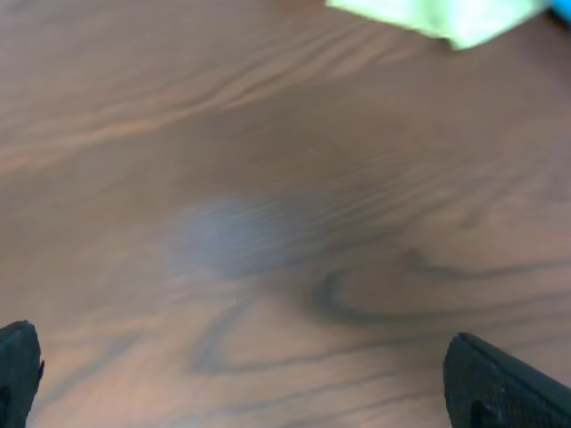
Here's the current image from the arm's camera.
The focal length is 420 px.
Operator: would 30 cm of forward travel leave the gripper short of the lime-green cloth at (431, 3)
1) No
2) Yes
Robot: 2
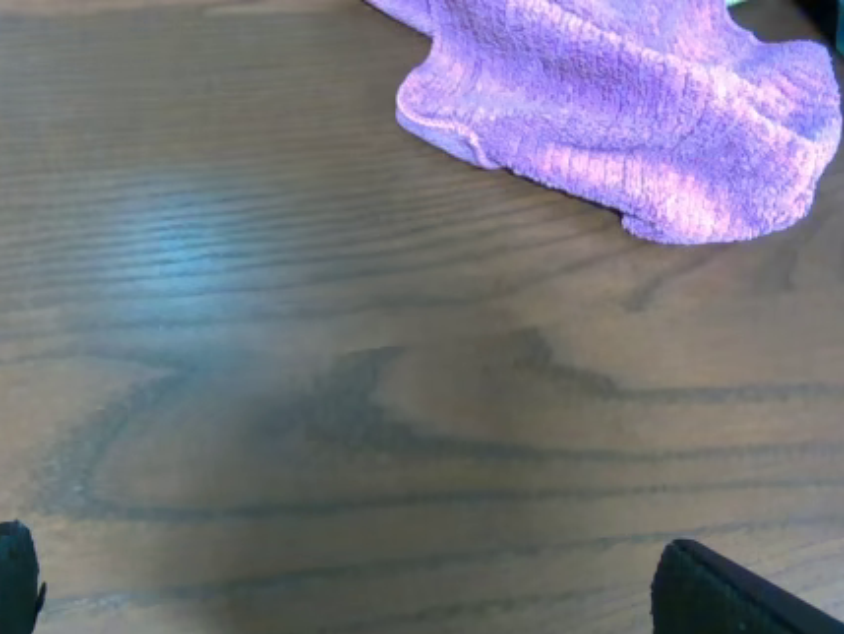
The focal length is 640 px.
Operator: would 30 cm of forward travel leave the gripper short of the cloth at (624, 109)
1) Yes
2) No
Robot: 2
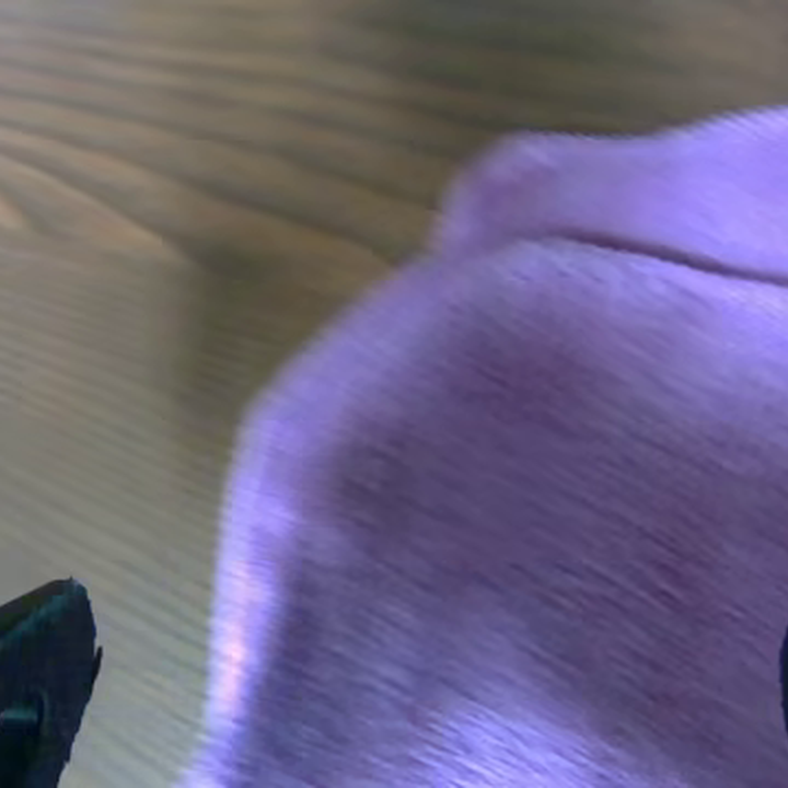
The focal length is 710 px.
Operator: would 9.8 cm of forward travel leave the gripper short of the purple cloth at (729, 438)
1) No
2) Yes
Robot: 1
